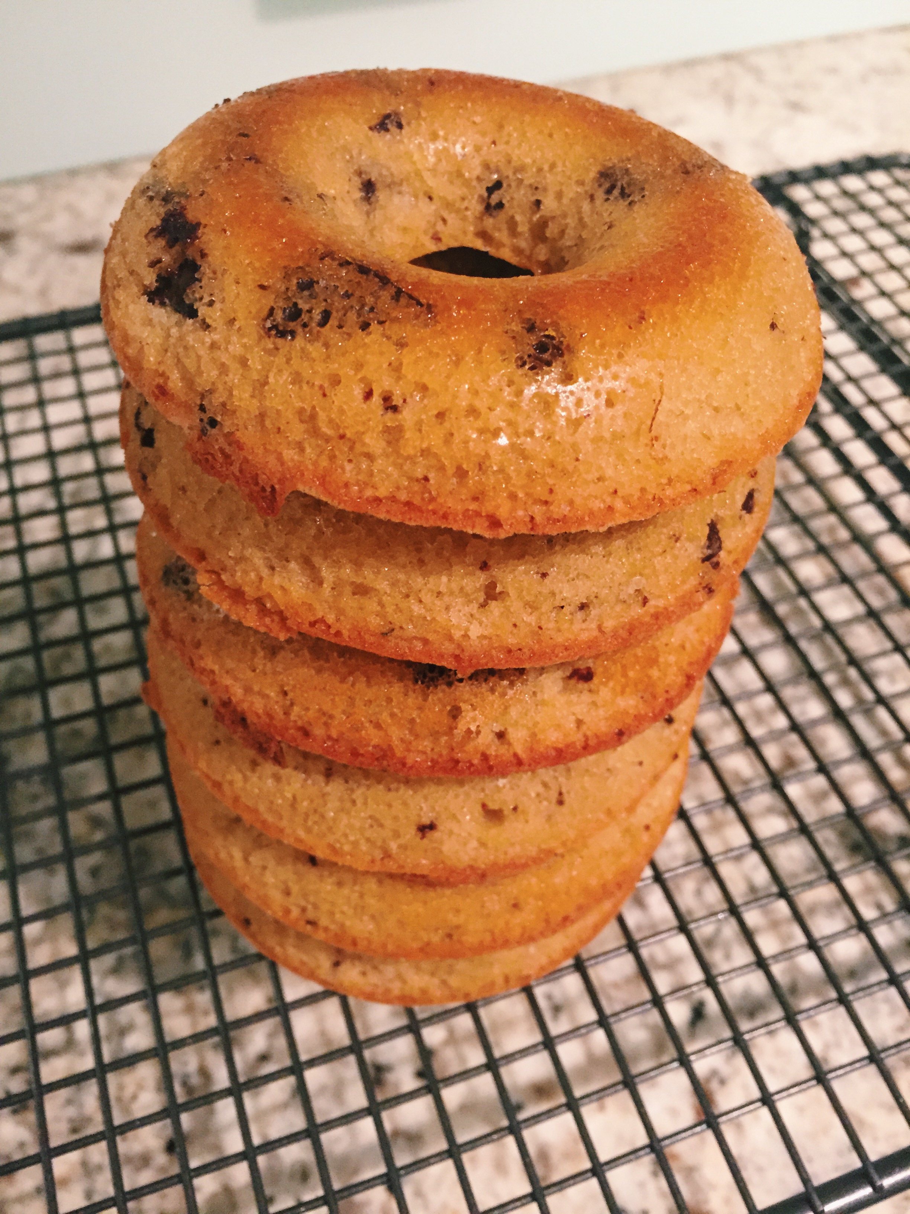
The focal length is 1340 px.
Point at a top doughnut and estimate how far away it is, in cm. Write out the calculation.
Pixel: (461, 352)
Edge pixels: (107, 260), (820, 347)
Span in pixels = sqrt((820 - 107)**2 + (347 - 260)**2) = 718 px
Physical span ~ 8.5 cm
Depth = focal length * physical span / span in pixels = 1340 * 8.5 / 718 = 15.9 cm
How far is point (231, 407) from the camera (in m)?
0.154
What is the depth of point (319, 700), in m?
0.183
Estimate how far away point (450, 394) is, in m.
0.150
